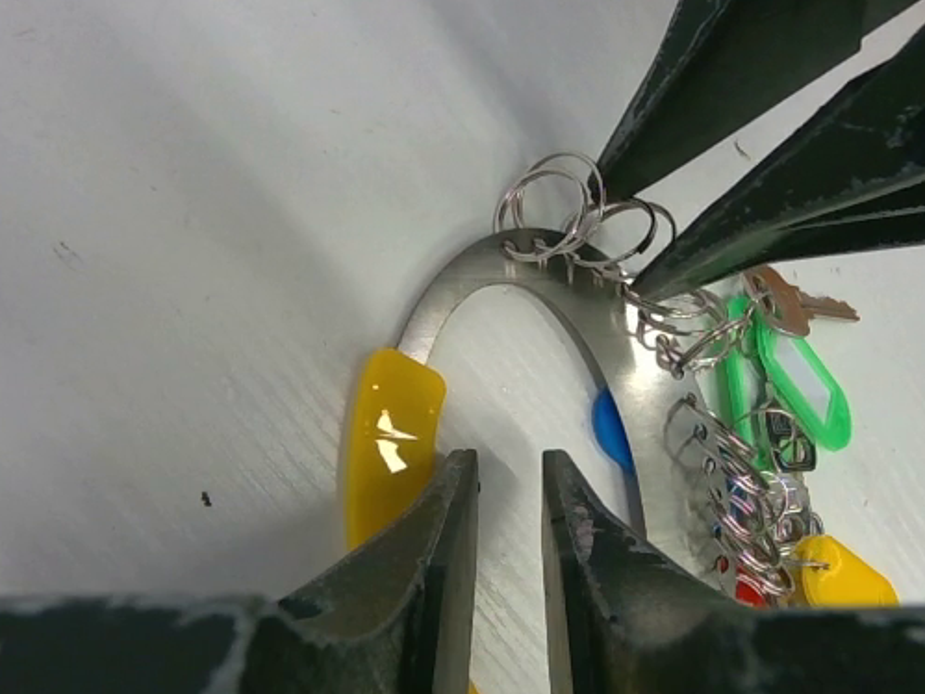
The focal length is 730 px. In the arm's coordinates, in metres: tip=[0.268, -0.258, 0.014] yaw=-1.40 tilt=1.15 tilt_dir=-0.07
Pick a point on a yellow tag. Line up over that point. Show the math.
Yellow tag: at (401, 392)
Spot straight below the gripper: (490, 467)
Error right in the image ~ -0.022 m
Error up in the image ~ 0.014 m
Image right, in the arm's axes = (cos(yaw), sin(yaw)) = (cos(-1.40), sin(-1.40)) = (0.170, -0.985)
Image up, in the arm's axes = (-sin(yaw), cos(yaw)) = (0.985, 0.170)
Move = error right * image right + error up * image up = -0.022 * (0.170, -0.985) + 0.014 * (0.985, 0.170) = (0.010, 0.024) m
New position = tip + move = (0.268, -0.258) + (0.010, 0.024) = (0.278, -0.234) m
Length of the move = sqrt(0.010**2 + 0.024**2) = 0.026 m
Lined up already (within 0.02 m)? 0.026 >= 0.02, so no
